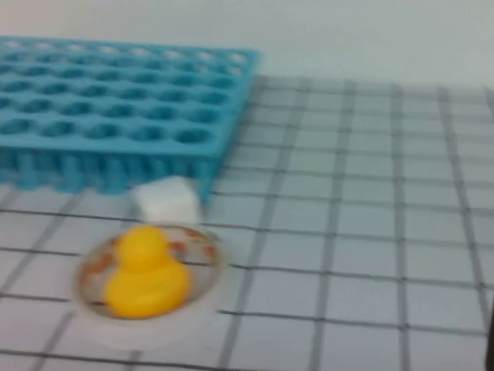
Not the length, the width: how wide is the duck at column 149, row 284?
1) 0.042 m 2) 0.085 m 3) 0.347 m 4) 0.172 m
1)
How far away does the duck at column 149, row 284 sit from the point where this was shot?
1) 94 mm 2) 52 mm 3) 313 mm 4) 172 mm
3)
